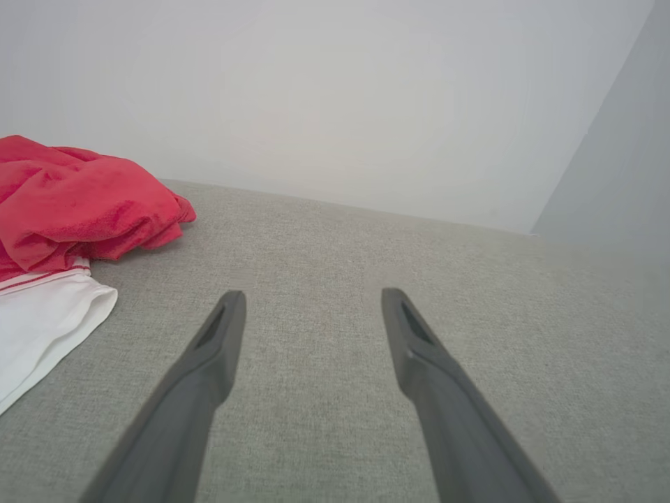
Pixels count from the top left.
How far is the garment located at 5,231 away from the spot at pixel 331,392?
Answer: 0.236 meters
How far is the spot at pixel 113,434 away from the spot at pixel 620,405?
Answer: 0.333 meters
How far is the spot at pixel 529,385 away from the spot at pixel 112,391?
Answer: 0.272 meters
How far is the spot at pixel 311,397 away from the spot at pixel 635,457?
Answer: 0.213 meters
